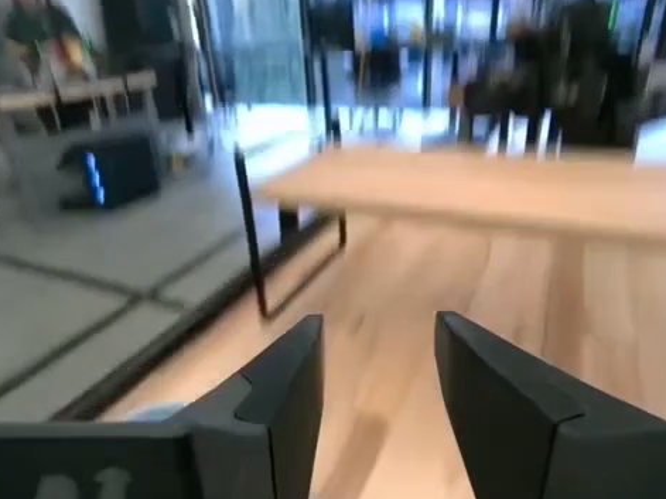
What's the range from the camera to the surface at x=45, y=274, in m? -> Around 2.377 m.
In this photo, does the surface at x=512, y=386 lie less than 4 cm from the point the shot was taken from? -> No.
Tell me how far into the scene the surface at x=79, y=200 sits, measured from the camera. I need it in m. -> Around 3.222 m.
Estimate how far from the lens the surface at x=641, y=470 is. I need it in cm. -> Around 4.3 cm.
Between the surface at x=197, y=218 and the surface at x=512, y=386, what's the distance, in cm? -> Around 310.5 cm.
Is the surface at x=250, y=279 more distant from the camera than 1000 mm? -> No.
